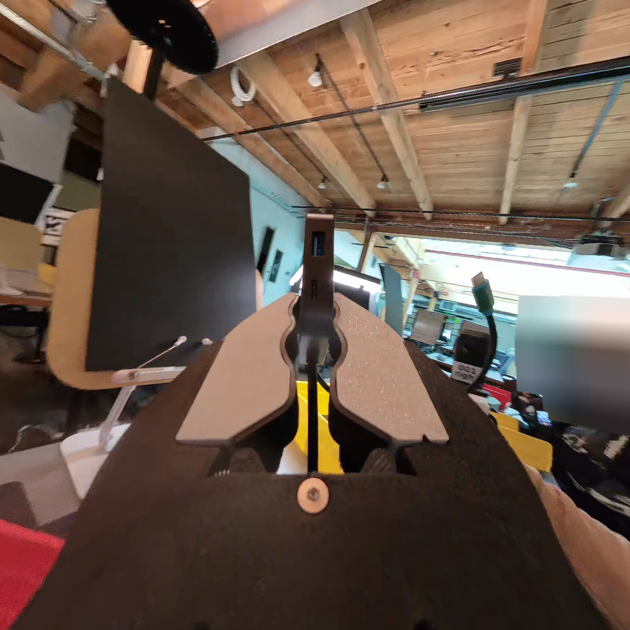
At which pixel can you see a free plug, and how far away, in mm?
(481,293), 266 mm

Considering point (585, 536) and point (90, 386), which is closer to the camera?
point (90, 386)

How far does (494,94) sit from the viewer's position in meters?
2.146

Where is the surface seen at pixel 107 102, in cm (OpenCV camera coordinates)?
(-30.2, -30.9, 38.5)

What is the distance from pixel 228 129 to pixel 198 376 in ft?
16.791

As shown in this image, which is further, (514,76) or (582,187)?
(582,187)

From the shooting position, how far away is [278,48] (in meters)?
2.785

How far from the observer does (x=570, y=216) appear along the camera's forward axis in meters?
3.733

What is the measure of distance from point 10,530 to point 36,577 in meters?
0.038

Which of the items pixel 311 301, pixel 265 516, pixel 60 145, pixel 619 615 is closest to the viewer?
pixel 265 516

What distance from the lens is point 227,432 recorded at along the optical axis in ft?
0.212

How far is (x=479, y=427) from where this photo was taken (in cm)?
6.7

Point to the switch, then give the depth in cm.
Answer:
(318, 272), 11.0 cm

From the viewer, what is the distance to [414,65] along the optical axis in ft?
8.372

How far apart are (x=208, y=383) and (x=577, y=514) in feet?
1.834

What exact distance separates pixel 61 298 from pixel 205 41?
1292mm

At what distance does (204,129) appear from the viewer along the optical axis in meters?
4.715

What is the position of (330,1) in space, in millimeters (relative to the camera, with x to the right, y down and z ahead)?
(77, -1511, 1275)

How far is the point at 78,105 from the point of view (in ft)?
16.117
